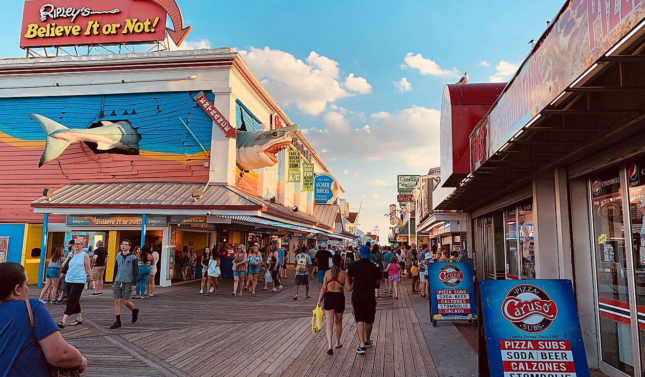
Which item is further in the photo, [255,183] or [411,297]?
[255,183]

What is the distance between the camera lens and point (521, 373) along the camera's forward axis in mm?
4336

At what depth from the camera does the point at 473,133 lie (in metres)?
6.82

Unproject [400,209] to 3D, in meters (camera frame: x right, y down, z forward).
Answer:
(14.58, 3.98, 79.69)

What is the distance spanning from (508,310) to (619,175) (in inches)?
91.5

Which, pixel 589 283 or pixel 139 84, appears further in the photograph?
pixel 139 84

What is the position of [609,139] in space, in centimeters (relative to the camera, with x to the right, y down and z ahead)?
(314, -53, 466)

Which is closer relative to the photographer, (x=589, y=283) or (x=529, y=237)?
(x=589, y=283)

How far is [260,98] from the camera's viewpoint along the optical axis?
20719 mm

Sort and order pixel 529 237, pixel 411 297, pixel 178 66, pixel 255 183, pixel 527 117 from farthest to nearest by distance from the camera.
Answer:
pixel 255 183 → pixel 178 66 → pixel 411 297 → pixel 529 237 → pixel 527 117

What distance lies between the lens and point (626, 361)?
16.8 feet

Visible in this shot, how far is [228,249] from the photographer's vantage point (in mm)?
18406

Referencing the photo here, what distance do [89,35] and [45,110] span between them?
3.91m

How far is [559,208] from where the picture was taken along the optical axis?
6395mm

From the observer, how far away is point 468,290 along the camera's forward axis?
9.04m

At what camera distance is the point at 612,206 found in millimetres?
5465

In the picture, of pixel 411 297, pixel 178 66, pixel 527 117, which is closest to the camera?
pixel 527 117

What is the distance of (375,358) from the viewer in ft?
21.6

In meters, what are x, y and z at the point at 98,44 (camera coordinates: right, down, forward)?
(-10.00, -6.42, 19.06)

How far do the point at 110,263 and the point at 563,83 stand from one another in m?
16.9

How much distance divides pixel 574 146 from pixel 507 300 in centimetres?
208

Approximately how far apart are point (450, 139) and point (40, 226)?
56.7 feet

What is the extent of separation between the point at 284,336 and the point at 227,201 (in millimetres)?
7127
